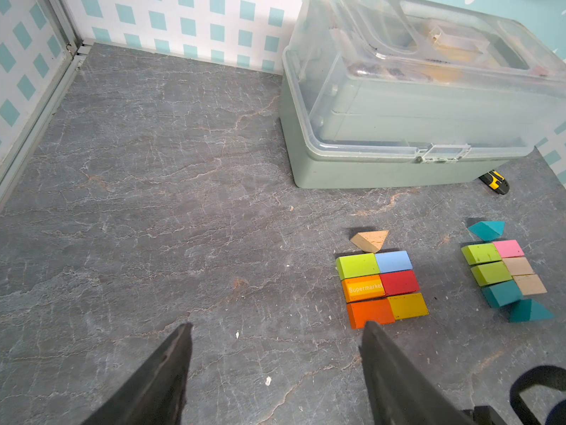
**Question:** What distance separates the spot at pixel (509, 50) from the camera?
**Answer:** 0.354 meters

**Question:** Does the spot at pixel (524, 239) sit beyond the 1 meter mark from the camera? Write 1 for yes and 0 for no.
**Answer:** 0

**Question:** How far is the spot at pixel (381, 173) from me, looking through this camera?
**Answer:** 0.395 meters

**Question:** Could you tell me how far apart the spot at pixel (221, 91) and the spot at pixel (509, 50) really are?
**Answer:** 0.479 meters

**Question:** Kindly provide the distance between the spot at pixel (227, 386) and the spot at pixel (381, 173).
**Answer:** 0.355 meters

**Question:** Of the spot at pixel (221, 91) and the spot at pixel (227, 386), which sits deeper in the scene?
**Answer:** the spot at pixel (221, 91)

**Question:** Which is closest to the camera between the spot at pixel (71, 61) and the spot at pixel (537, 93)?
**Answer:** the spot at pixel (537, 93)

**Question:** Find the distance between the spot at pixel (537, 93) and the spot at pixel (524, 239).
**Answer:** 0.297 meters

